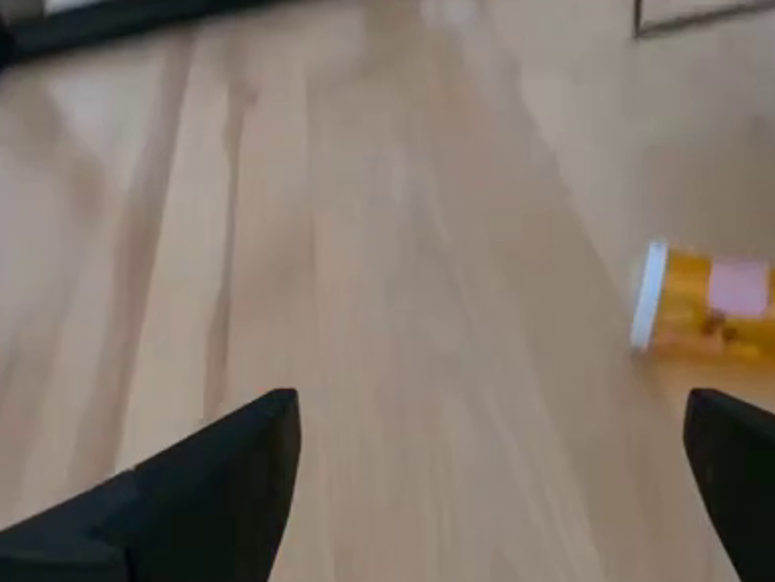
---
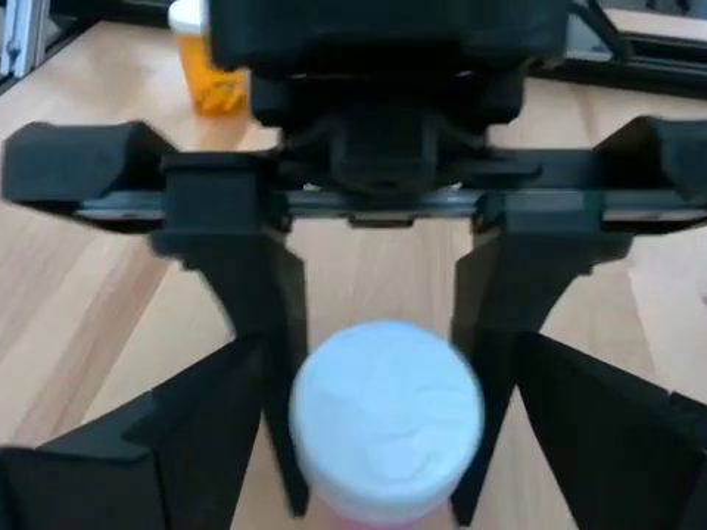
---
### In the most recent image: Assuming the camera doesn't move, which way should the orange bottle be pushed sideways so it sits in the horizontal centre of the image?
Right.

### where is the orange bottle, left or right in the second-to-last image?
Right.

